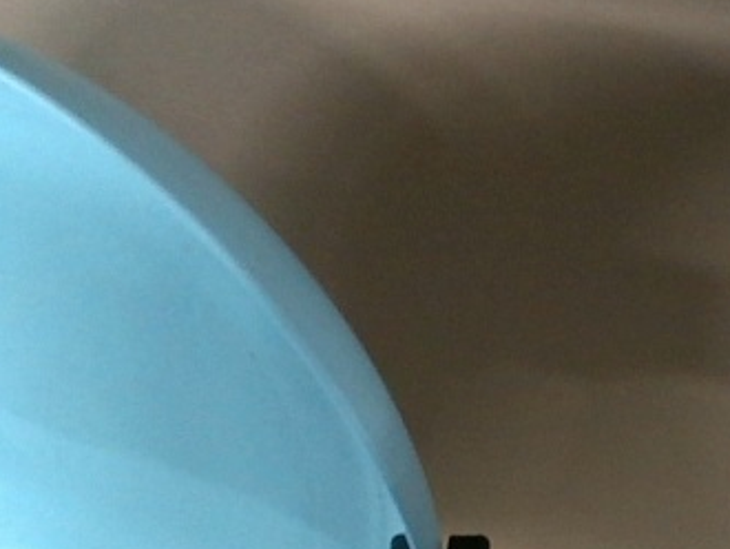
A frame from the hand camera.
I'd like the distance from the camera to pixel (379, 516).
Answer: Roughly 17.7 cm.
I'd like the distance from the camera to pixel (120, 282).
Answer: Roughly 18.3 cm.
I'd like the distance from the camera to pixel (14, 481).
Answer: Roughly 22.9 cm.
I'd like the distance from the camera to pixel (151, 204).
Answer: Roughly 16.4 cm.
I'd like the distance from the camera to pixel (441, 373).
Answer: Roughly 25.9 cm.
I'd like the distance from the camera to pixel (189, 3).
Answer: Roughly 24.6 cm.
